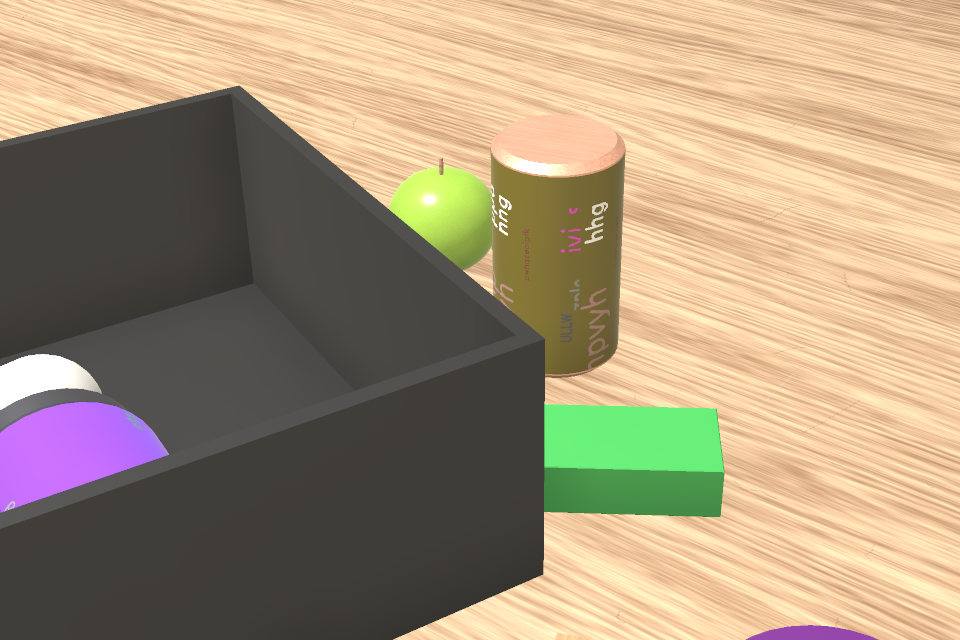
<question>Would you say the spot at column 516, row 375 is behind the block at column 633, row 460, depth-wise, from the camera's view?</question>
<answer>No</answer>
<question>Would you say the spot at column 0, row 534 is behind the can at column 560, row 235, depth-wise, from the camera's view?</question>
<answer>No</answer>
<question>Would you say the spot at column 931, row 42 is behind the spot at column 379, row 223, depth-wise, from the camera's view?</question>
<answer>Yes</answer>
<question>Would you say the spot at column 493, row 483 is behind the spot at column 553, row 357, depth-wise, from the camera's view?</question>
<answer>No</answer>
